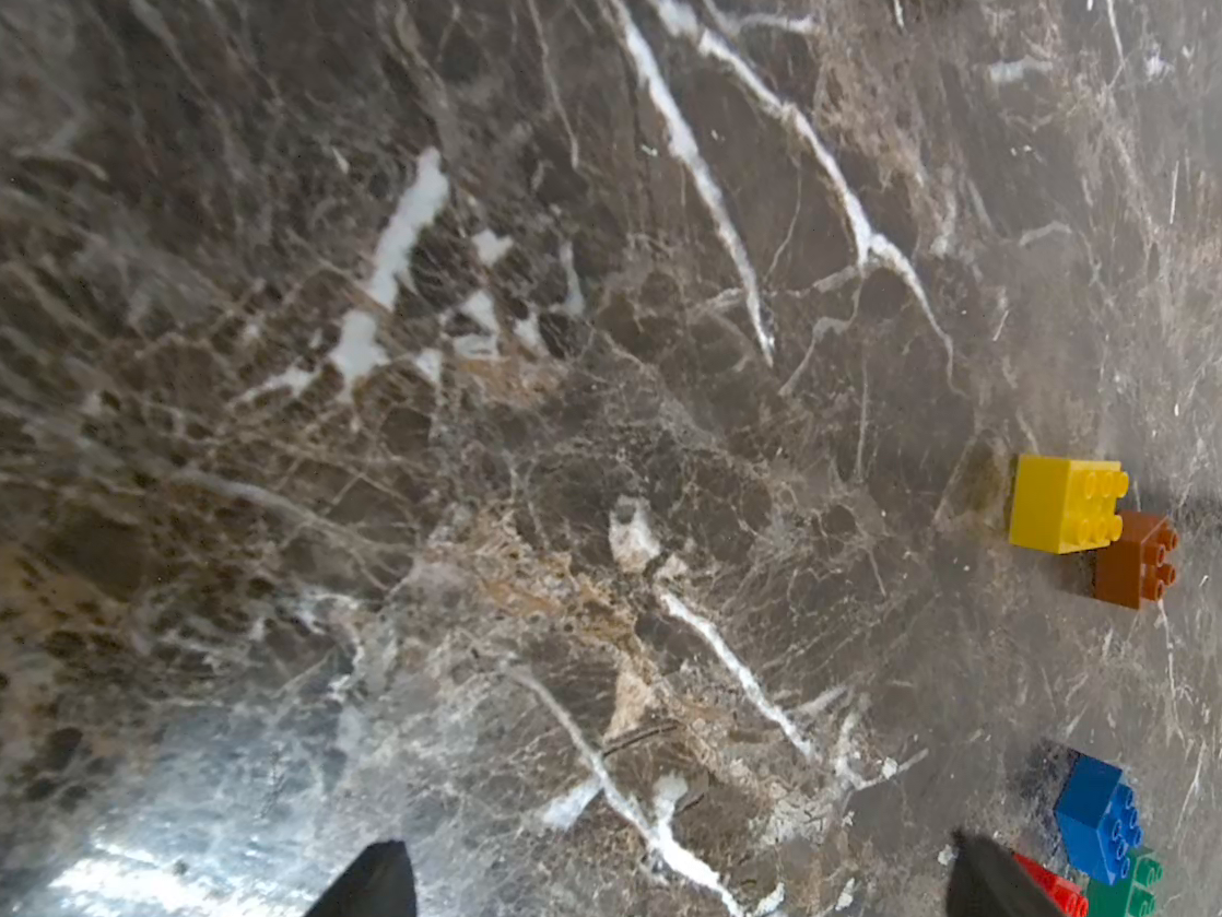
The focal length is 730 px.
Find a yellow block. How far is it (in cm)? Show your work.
Position in the image: (1069, 492)
Opposite edges: (1064, 553), (1072, 460)
Size in the image = √((1072 − 1064)² + (553 − 460)²) = 93 px
Physical size ≈ 3.1 cm
Depth = focal length × physical size / size in the image = 730 × 3.1 / 93 = 24.3 cm
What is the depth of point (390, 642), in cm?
13.0
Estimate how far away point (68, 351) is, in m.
0.10
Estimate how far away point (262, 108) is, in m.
0.11
